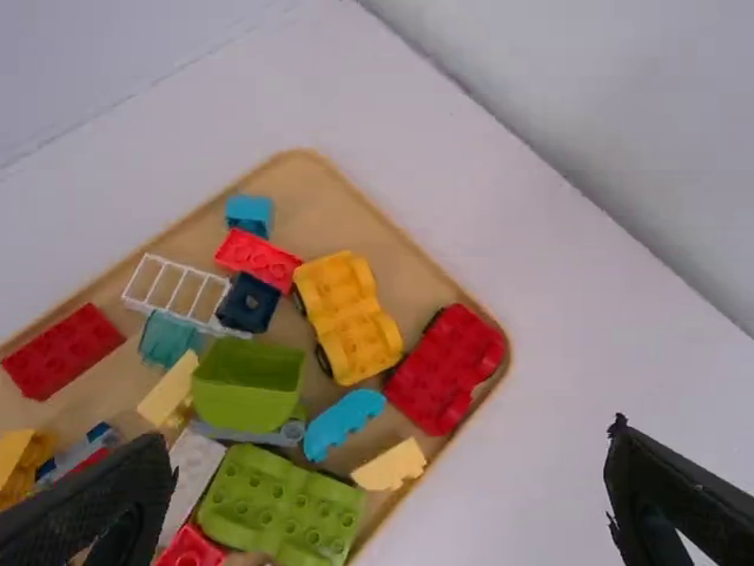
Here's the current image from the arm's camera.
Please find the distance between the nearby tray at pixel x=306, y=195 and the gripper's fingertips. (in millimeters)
330 mm
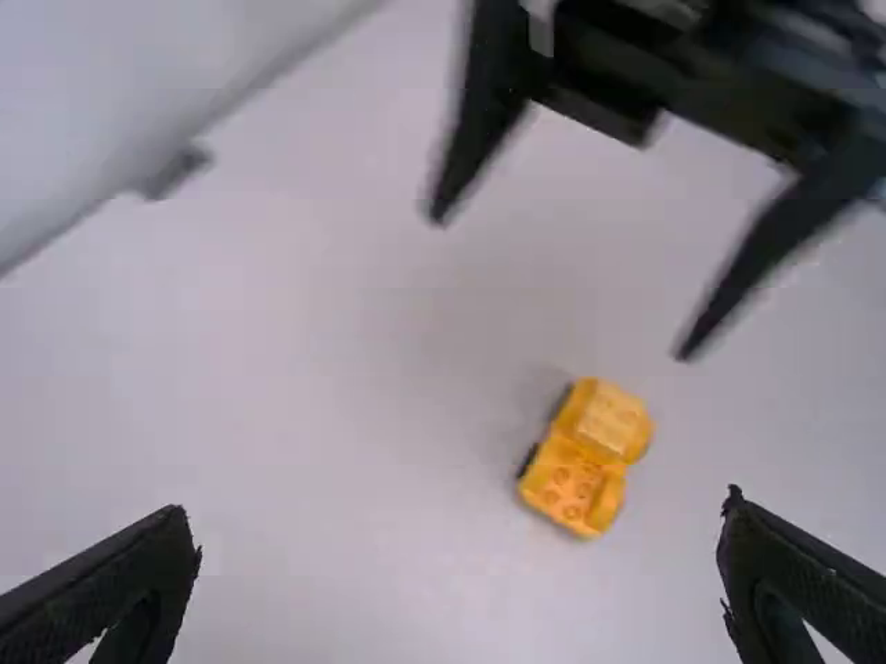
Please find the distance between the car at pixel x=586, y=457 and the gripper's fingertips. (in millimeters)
255 mm
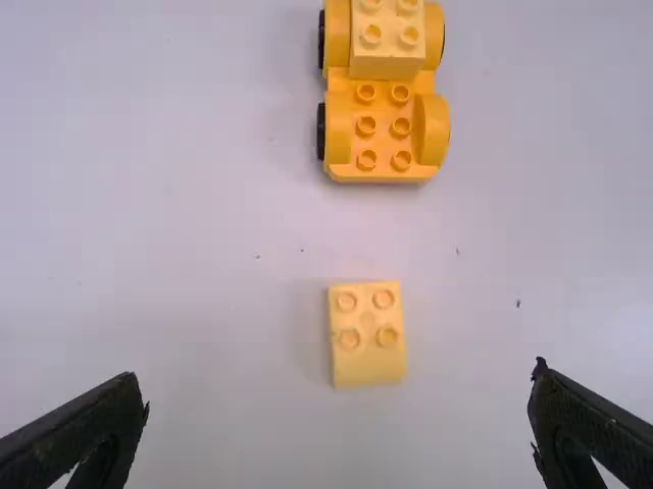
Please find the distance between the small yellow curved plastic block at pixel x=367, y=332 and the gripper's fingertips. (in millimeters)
79 mm
